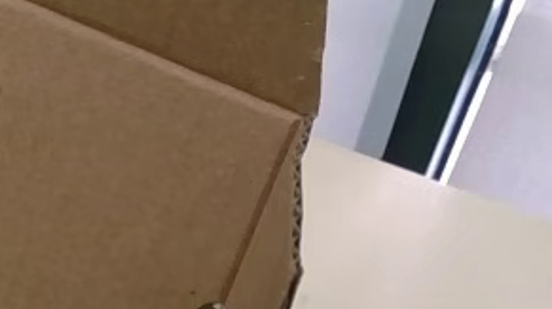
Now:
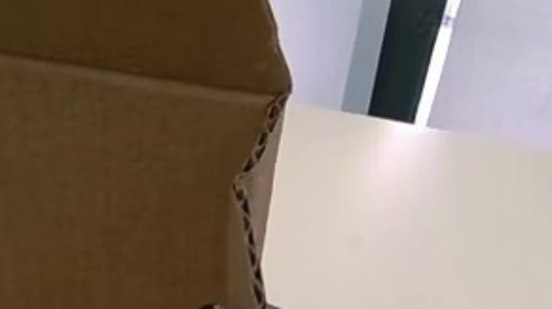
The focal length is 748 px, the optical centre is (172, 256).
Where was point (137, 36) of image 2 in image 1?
moved
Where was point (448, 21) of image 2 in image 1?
[489, 66]
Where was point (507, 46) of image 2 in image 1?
[550, 105]
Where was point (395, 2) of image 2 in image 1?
[429, 40]
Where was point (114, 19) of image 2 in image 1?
moved
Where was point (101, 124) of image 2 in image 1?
moved
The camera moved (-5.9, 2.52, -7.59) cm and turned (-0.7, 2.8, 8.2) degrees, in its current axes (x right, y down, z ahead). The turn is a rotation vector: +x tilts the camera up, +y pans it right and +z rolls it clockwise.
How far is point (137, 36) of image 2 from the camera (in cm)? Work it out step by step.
In image 1: it moved, so can't triangulate
Depth ≈ 8.8 cm
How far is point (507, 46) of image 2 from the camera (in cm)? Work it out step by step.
In image 1: (550, 105)
Lens distortion: small
With the camera's turn undone = (550, 105) rotated by (0.7, -2.8, -8.2) degrees = (481, 50)
Parallax in x = 481 - 507 = -26 px
Pixels from centre = 481 - 172 = 309 px
Depth = (focal length · move right - pixels from centre · move ahead) / parallax = (748 · (-5.9) - 309 · (-7.59)) / (-26) = (-4413.2 - (-2345.31)) / (-26) = -2067.89 / (-26) = 79.5 cm
